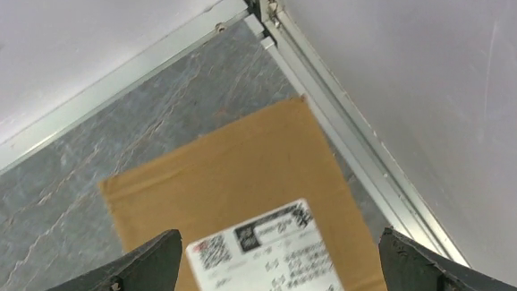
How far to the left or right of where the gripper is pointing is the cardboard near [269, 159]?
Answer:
left 0.6 cm
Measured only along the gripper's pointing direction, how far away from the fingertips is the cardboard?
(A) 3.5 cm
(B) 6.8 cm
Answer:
B
